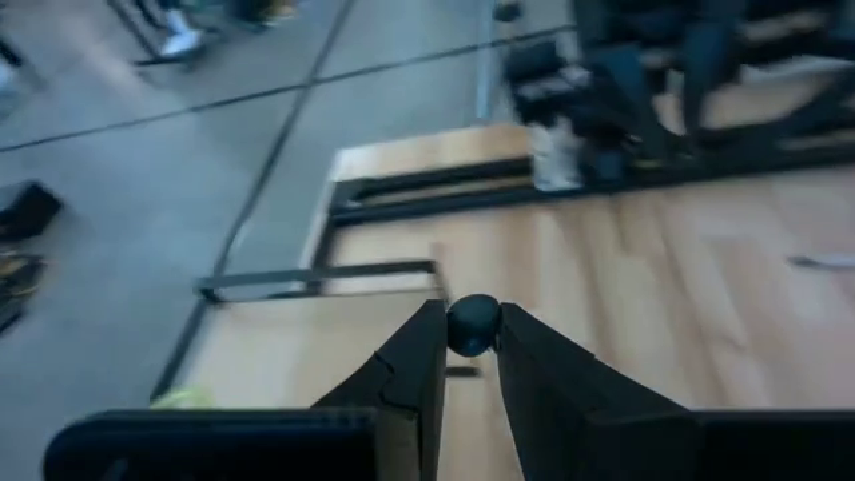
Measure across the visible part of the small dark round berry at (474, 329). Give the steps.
True size ≈ 1.4 cm
Endpoints: (474, 294), (474, 356)
Apparent size = 356 - 294 = 62 px
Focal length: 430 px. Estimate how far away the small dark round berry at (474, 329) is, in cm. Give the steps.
Depth = focal length * true size / apparent size = 430 * 1.4 / 62 = 9.7 cm
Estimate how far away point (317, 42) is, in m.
3.316
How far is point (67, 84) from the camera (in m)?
4.084
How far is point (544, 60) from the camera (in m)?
0.289
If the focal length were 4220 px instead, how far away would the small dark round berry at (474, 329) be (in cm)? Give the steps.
Depth = focal length * true size / apparent size = 4220 * 1.4 / 62 = 95.3 cm
